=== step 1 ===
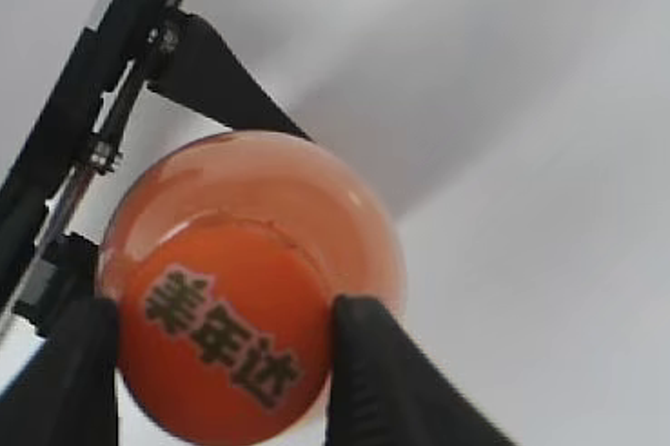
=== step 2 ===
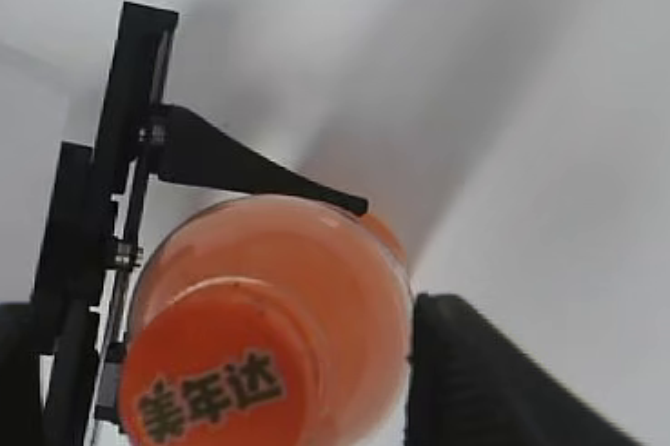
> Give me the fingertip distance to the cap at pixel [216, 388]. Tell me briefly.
About 0.010m from the cap at pixel [216, 388].
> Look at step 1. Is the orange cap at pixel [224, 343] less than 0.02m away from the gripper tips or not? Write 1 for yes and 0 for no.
1
